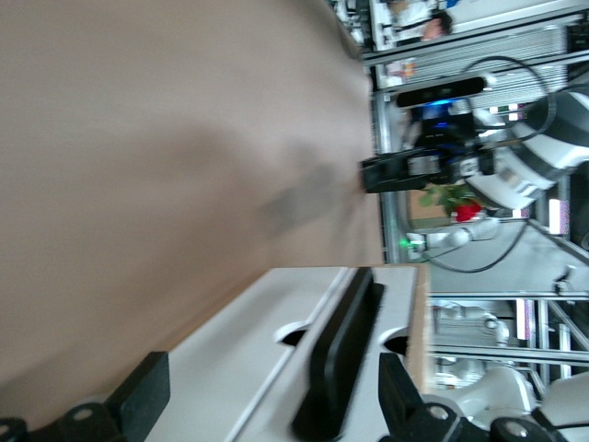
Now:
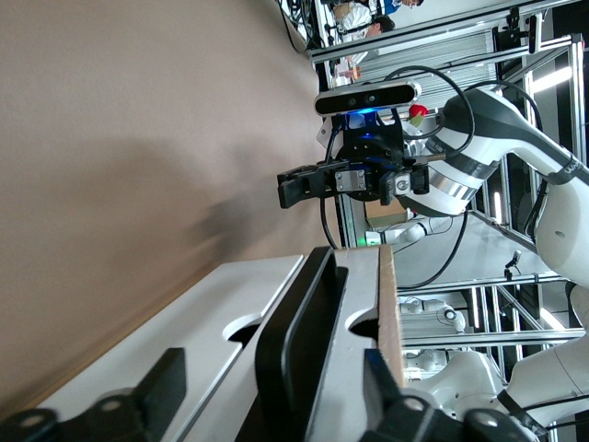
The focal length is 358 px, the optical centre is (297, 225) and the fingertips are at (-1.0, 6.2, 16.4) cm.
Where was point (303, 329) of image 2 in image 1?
[346, 340]
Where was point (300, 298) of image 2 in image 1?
[344, 312]
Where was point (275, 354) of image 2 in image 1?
[320, 361]
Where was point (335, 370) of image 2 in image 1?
[368, 379]
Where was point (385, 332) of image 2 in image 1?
[412, 351]
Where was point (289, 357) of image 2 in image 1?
[333, 366]
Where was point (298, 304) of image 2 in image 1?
[342, 317]
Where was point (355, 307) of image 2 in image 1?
[390, 324]
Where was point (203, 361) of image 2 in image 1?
[259, 360]
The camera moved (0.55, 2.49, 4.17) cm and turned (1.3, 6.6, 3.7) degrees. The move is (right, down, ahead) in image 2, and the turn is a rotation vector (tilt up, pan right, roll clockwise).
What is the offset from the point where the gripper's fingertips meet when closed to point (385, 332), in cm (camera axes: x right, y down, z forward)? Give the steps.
In image 1: (412, 351)
Lens distortion: small
With the camera's turn undone = (412, 351) rotated by (-1.3, -6.6, -3.7) degrees = (377, 350)
Shift in y = 350 - 332 = 18 px
Pixels from centre = 350 - 225 = 125 px
Depth = (focal length * move down - pixels from centre * move ahead) / shift = (358 * 2.49 - 125 * 4.17) / 18 = (891.42 - 521.25) / 18 = 370.17 / 18 = 20.6 cm
Right of the camera = (x - centre x) * depth / focal length = (385 - 297) * 20.6 / 358 = 5.1 cm
Down from the camera = (y - centre y) * depth / focal length = (332 - 225) * 20.6 / 358 = 6.2 cm
From the fingertips = (right, down, depth) - fingertips = (5.1, 6.2, 20.6) - (-1.0, 6.2, 16.4) = (6.1, 0.0, 4.2) cm
Would the fingertips close on that exact spot? no
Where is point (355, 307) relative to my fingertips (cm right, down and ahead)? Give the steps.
In image 1: (390, 324)
Lens distortion: small
With the camera's turn undone = (390, 324) rotated by (-1.3, -6.6, -3.7) degrees = (354, 326)
Shift in y = 326 - 307 = 19 px
Pixels from centre = 326 - 225 = 101 px
Depth = (focal length * move down - pixels from centre * move ahead) / shift = (358 * 2.49 - 101 * 4.17) / 19 = (891.42 - 421.17) / 19 = 470.25 / 19 = 24.8 cm
Right of the camera = (x - centre x) * depth / focal length = (355 - 297) * 24.8 / 358 = 4.0 cm
Down from the camera = (y - centre y) * depth / focal length = (307 - 225) * 24.8 / 358 = 5.7 cm
From the fingertips = (right, down, depth) - fingertips = (4.0, 5.7, 24.8) - (-1.0, 6.2, 16.4) = (5.0, -0.5, 8.4) cm
Would the fingertips close on that exact spot? no
